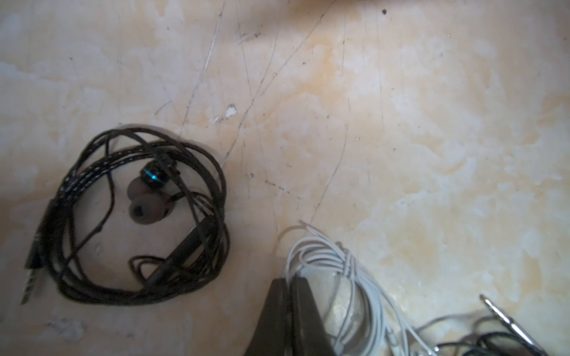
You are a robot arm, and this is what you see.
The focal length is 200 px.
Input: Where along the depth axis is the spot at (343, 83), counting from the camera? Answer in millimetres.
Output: 120 millimetres
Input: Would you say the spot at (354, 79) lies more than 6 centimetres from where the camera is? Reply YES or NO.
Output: YES
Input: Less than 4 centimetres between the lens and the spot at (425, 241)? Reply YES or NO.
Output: NO
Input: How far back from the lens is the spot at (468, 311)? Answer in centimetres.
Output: 10.9 centimetres
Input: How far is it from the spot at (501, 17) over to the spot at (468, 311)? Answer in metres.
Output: 0.183 metres
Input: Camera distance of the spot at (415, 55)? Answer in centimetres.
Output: 12.8 centimetres
